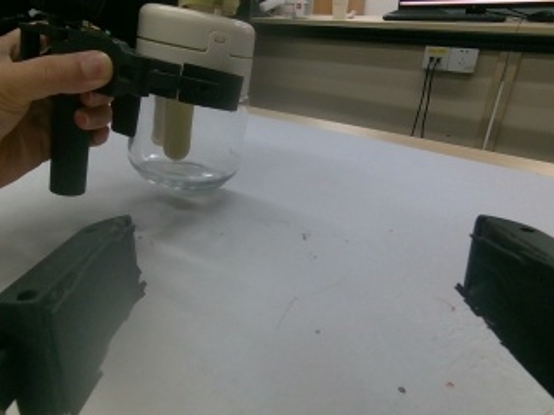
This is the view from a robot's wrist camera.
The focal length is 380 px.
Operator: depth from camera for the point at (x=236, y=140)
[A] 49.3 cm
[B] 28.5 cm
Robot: B
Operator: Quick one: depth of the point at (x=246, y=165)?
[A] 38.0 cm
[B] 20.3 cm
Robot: A
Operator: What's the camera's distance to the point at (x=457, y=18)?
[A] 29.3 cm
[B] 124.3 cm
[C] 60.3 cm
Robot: B
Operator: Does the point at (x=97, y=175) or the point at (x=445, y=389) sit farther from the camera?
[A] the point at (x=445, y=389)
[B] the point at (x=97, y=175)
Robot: B
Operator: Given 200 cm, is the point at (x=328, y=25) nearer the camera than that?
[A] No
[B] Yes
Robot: B
